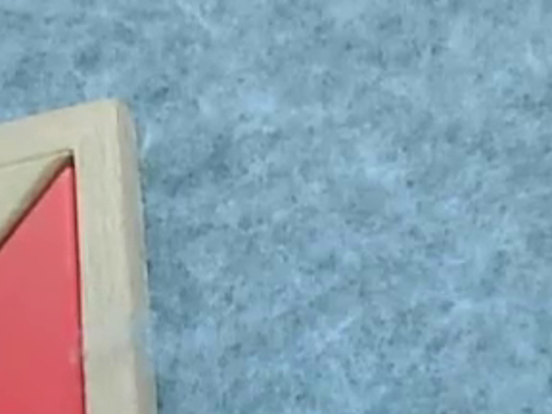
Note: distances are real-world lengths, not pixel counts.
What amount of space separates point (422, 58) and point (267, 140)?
1.36 inches

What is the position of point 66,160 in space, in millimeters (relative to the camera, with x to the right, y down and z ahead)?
(-41, -9, 177)

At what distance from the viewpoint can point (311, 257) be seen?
6.42 inches

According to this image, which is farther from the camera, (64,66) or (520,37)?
(64,66)

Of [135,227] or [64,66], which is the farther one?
[64,66]

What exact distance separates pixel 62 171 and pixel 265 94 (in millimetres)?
43

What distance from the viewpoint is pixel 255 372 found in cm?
15.8

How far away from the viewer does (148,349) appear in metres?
0.17

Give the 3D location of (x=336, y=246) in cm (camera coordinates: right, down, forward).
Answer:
(1.1, 0.7, 16.2)

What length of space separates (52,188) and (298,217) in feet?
0.16

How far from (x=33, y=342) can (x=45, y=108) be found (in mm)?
55

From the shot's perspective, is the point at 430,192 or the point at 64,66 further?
the point at 64,66

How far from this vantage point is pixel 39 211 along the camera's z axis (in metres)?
0.17

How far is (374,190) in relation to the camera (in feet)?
0.54

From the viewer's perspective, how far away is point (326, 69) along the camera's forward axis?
6.97 inches

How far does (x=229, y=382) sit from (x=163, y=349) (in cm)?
1.5

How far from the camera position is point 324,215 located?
0.17 metres

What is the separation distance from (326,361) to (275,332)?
1.2cm

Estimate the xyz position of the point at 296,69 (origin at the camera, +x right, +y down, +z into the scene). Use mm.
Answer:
(4, -27, 179)

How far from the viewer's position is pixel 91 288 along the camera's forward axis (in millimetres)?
165

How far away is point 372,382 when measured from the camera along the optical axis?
0.15 meters
